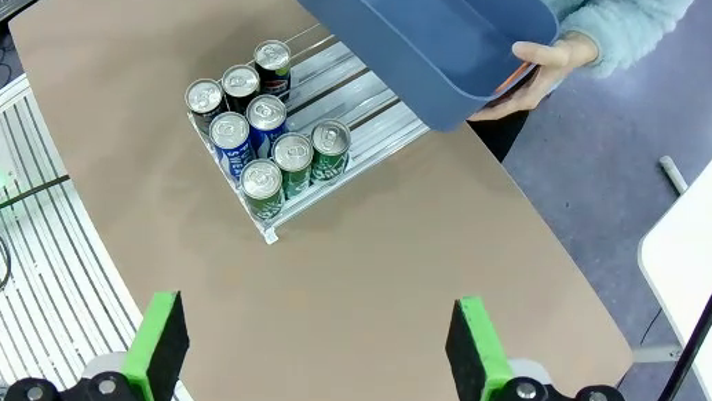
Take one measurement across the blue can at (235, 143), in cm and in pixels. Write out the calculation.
Actual size ~ 4.4 cm
Endpoints: (217, 151), (249, 138)
Apparent size = sqrt((249 - 217)**2 + (151 - 138)**2) = 35 px
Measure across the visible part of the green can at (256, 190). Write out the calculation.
Actual size ~ 4.7 cm
Endpoints: (242, 192), (281, 188)
Apparent size = sqrt((281 - 242)**2 + (192 - 188)**2) = 39 px
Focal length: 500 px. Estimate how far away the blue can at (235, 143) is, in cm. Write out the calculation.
Distance from the camera = focal length * actual size / apparent size = 500 * 4.4 / 35 = 62.9 cm
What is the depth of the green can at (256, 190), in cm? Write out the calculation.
Distance from the camera = focal length * actual size / apparent size = 500 * 4.7 / 39 = 60.3 cm
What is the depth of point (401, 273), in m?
0.70
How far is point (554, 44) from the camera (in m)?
0.51
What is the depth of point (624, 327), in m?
1.52
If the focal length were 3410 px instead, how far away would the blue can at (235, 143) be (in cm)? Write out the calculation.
Distance from the camera = focal length * actual size / apparent size = 3410 * 4.4 / 35 = 428.7 cm
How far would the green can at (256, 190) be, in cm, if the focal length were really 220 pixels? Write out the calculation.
Distance from the camera = focal length * actual size / apparent size = 220 * 4.7 / 39 = 26.5 cm
